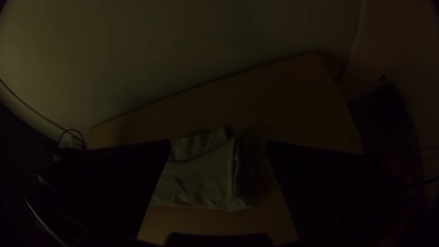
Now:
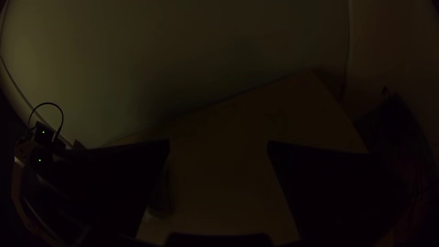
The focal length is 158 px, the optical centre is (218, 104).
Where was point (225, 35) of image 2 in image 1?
[226, 10]
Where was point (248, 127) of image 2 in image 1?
[247, 111]
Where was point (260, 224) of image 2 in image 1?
[259, 213]
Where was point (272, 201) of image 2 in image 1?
[271, 192]
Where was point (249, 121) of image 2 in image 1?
[249, 105]
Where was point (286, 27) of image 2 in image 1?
[295, 6]
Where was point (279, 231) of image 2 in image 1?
[276, 221]
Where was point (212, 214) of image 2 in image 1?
[213, 202]
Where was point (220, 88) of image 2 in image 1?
[217, 64]
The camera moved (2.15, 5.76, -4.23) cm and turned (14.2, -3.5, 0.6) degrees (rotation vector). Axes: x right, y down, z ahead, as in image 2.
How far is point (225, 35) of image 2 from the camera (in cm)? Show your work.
Same point in image 1: (226, 10)
Lens distortion: too large to triangulate
Estimated depth ~ 44.4 cm
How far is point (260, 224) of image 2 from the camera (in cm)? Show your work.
Same point in image 1: (259, 213)
Lens distortion: too large to triangulate
Estimated depth ~ 25.7 cm
